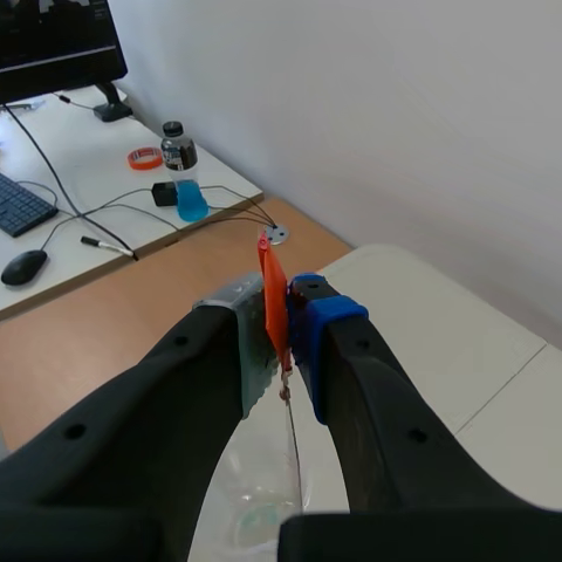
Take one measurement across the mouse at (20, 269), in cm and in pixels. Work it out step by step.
Actual size ≈ 9.8 cm
Opposite edges: (6, 284), (41, 250)
Apparent size = sqrt((41 - 6)^2 + (284 - 250)^2) = 49 px
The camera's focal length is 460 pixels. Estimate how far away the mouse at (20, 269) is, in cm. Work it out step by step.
Distance = focal length * actual size / apparent size = 460 * 9.8 / 49 = 92.0 cm
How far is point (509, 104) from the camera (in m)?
0.586
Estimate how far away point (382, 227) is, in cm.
90.0
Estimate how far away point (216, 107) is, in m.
1.158
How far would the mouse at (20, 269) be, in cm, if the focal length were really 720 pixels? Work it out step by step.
Distance = focal length * actual size / apparent size = 720 * 9.8 / 49 = 144.0 cm
